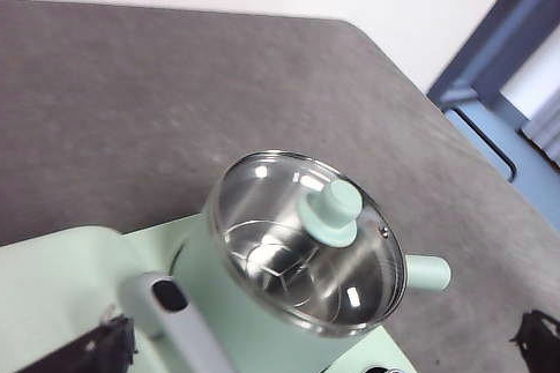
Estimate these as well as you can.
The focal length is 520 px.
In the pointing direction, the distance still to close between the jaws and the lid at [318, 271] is 0.25 m.
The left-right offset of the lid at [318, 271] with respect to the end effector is 0.01 m left.
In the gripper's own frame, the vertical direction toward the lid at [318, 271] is down.
